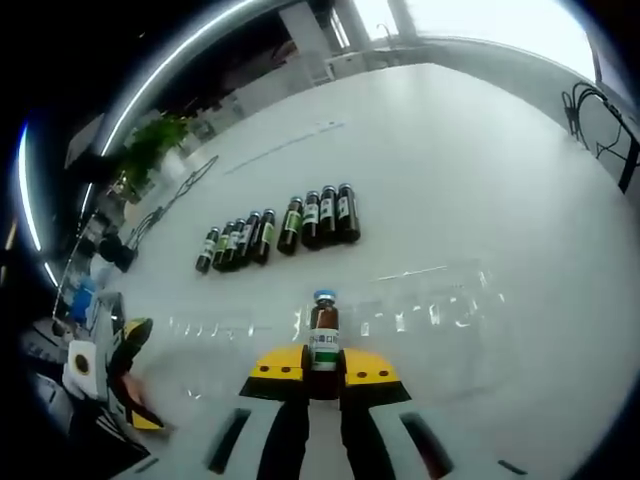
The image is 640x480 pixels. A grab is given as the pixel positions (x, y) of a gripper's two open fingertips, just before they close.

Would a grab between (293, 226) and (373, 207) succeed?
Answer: No

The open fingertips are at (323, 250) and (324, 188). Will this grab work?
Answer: Yes

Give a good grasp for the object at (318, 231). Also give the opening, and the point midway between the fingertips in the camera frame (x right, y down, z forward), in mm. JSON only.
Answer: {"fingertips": [[336, 186], [341, 248]], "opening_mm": 87, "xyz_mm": [6, -33, 205]}

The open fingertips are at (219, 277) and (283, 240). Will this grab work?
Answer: No

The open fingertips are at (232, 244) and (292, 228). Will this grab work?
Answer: No

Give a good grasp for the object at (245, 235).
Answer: [[244, 269], [263, 208]]

